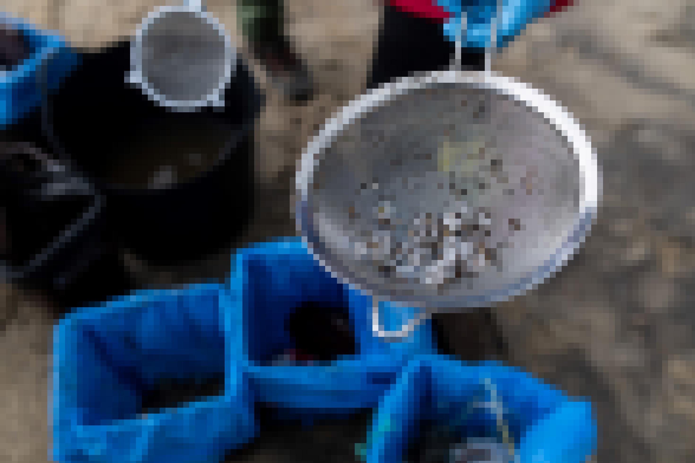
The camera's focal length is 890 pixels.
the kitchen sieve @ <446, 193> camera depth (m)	0.834
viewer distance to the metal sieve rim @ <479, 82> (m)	0.790
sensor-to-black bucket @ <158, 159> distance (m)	1.180
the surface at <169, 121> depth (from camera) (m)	1.179
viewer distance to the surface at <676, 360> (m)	1.095
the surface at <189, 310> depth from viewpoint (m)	0.964
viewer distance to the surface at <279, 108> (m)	1.270
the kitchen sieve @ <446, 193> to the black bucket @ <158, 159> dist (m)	0.492
